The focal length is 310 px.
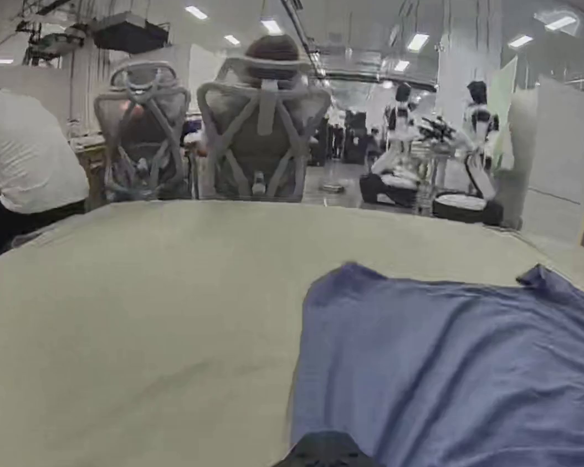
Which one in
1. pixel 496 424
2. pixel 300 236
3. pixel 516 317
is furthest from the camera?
pixel 300 236

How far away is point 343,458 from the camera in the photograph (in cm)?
7.6

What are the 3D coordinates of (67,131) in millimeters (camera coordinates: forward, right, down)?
(2055, -1755, -894)

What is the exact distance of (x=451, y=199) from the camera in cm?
285.9

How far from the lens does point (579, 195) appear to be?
2366mm

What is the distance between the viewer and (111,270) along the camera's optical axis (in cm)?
53.9

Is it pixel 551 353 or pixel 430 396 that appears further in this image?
pixel 551 353

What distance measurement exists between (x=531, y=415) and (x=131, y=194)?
1.72m

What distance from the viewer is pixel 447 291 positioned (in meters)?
0.47

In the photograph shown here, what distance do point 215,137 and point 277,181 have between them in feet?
1.06

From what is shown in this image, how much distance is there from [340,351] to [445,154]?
386.3 centimetres

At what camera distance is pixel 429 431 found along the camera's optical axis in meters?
0.21

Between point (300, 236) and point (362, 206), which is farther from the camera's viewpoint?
point (362, 206)

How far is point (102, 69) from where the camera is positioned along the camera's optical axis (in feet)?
19.41

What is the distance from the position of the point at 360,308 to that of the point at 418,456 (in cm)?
23.9

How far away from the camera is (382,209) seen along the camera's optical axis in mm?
3571

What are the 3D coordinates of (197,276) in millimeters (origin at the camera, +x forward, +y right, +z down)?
(514, -159, 67)

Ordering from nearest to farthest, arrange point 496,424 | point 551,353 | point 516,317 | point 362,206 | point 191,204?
point 496,424 < point 551,353 < point 516,317 < point 191,204 < point 362,206

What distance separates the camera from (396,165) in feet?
13.35

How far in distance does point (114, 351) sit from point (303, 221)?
2.103 feet

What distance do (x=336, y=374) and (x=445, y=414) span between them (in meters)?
0.11

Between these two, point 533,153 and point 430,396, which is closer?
point 430,396

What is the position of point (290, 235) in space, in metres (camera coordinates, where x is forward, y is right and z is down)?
(0.748, -0.005, 0.003)
